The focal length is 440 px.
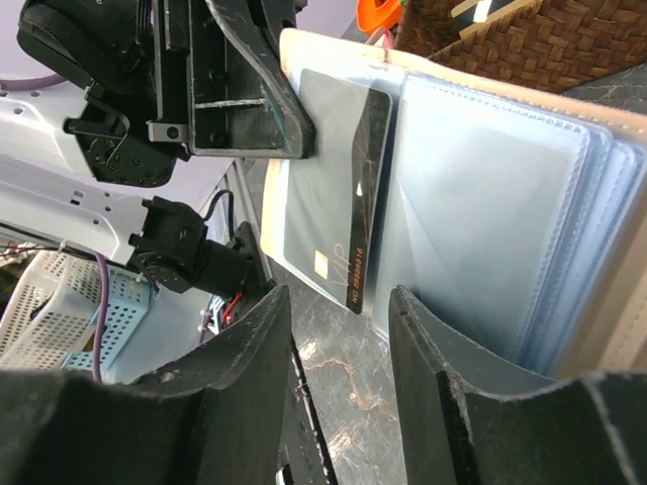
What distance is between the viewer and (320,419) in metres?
0.36

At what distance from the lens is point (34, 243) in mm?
761

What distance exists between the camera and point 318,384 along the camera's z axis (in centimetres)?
38.5

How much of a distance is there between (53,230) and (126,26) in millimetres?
265

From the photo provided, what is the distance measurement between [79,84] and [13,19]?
449 mm

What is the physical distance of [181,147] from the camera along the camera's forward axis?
0.33 metres

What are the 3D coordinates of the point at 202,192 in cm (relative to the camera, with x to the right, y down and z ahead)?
(-22.5, -9.4, 83.3)

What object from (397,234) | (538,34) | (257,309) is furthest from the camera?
(538,34)

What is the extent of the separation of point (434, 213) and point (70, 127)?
298 mm

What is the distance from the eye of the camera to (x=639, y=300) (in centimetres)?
9.7

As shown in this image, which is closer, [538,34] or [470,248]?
[470,248]

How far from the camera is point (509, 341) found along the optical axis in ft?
0.38

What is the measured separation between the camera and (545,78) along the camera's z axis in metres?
0.29

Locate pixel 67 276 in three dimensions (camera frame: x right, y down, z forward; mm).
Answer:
(-449, 60, 785)

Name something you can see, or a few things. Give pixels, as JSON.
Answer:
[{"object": "clear sleeves", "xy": [495, 193]}]

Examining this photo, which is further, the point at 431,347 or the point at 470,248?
the point at 470,248

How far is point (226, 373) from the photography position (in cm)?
7.7
